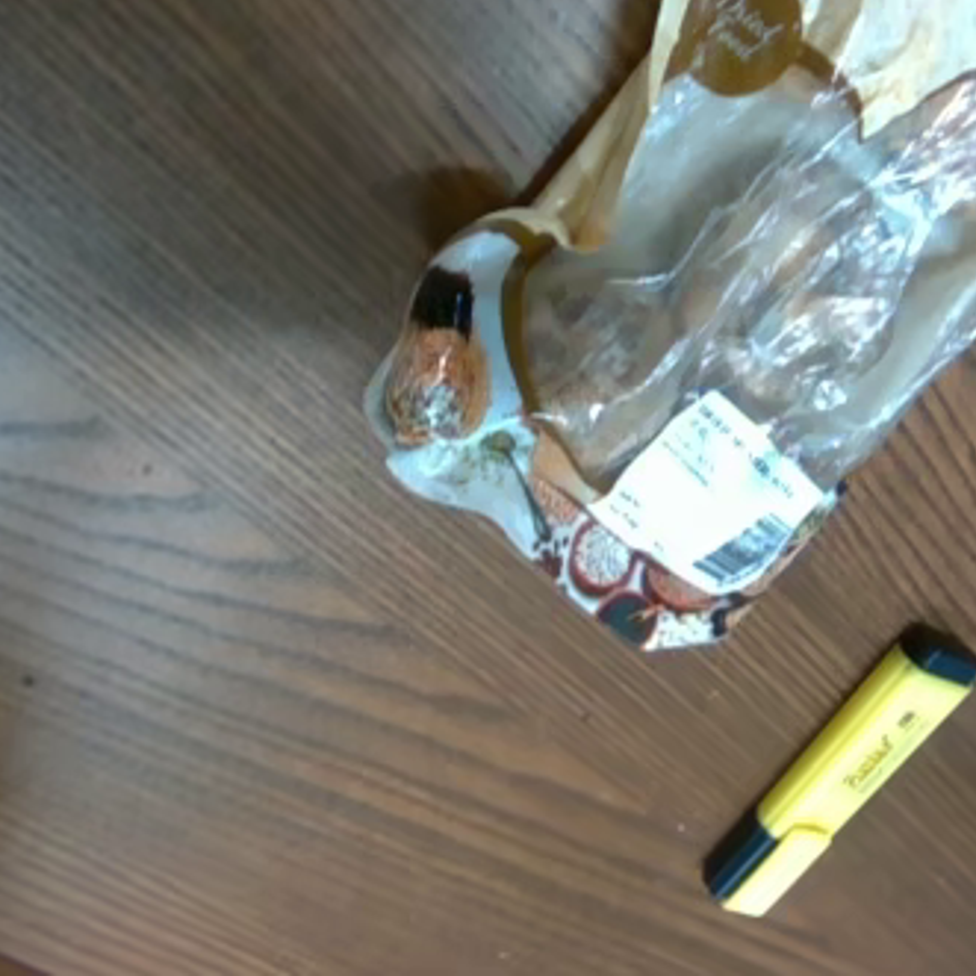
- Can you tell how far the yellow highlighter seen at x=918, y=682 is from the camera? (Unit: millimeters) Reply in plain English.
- The yellow highlighter seen at x=918, y=682 is at a depth of 276 mm.
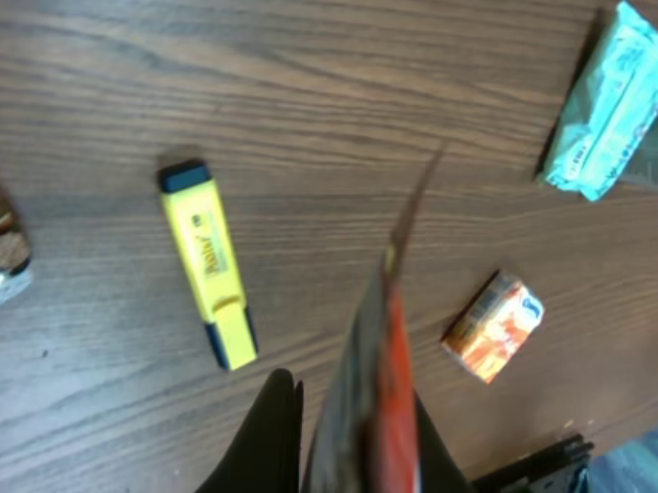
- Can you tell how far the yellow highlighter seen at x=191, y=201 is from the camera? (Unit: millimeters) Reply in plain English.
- The yellow highlighter seen at x=191, y=201 is at a depth of 230 mm.
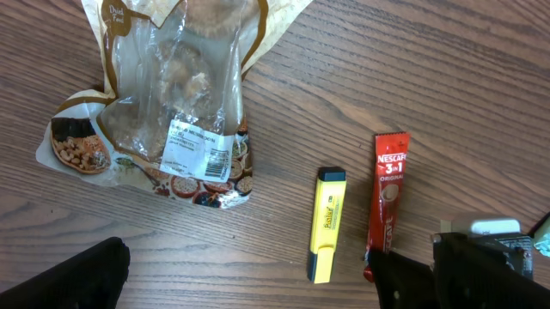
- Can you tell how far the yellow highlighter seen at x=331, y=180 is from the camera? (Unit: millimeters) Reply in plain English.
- The yellow highlighter seen at x=331, y=180 is at a depth of 238 mm.
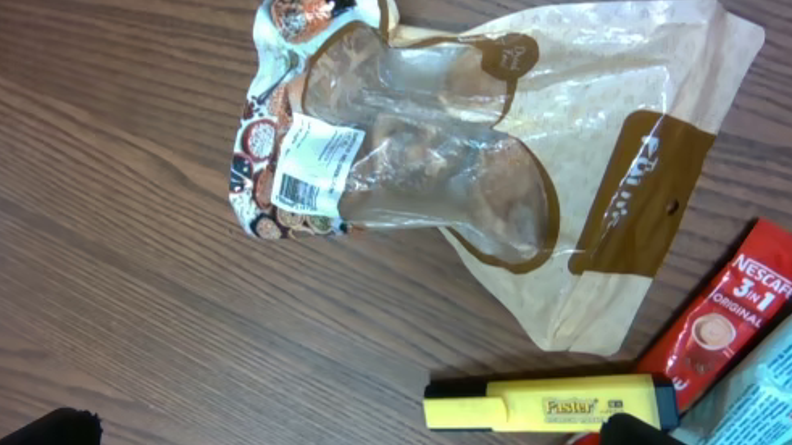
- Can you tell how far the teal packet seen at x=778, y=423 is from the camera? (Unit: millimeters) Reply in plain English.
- The teal packet seen at x=778, y=423 is at a depth of 222 mm.
